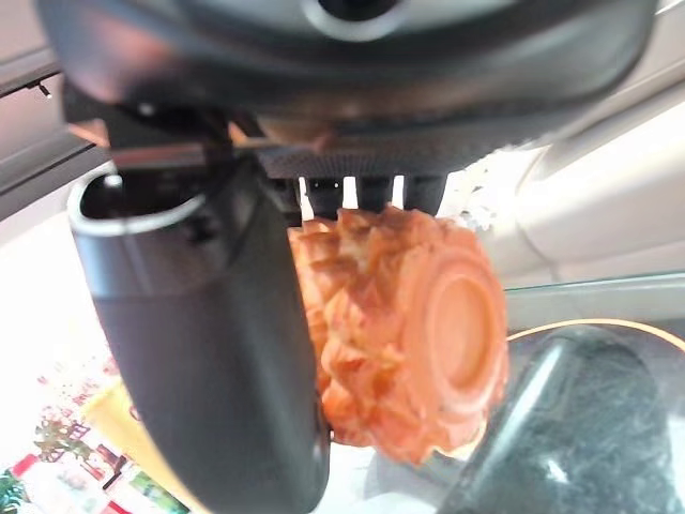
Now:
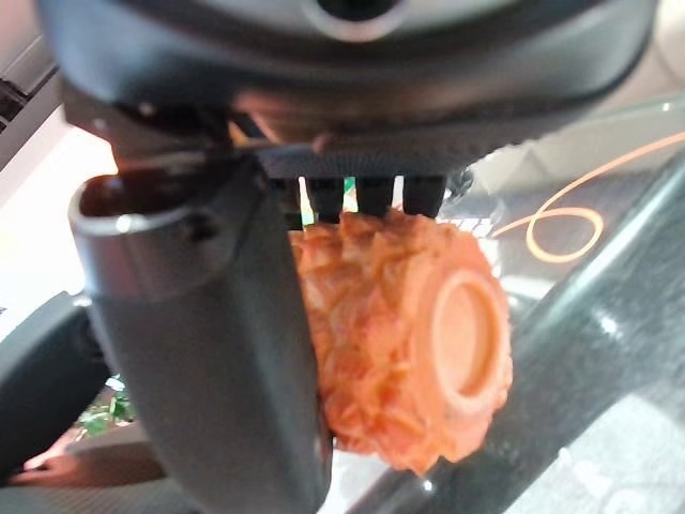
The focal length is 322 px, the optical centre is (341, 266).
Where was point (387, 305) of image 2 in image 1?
moved
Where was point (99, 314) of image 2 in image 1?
on the gripper
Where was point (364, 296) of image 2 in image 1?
moved
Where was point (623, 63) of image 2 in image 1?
on the gripper
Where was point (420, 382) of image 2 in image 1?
moved
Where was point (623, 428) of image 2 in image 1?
out of view
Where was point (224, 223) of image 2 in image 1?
on the gripper
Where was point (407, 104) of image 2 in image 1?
on the gripper
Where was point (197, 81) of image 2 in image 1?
on the gripper
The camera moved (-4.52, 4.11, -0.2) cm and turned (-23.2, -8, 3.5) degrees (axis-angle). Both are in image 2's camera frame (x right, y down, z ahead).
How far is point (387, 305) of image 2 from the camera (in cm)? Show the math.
Same point in image 1: it moved, so can't triangulate
Estimated depth ≈ 7.7 cm
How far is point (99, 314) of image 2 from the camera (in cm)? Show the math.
Same point in image 1: it moves with the camera, so can't triangulate
Estimated depth ≈ 4.7 cm
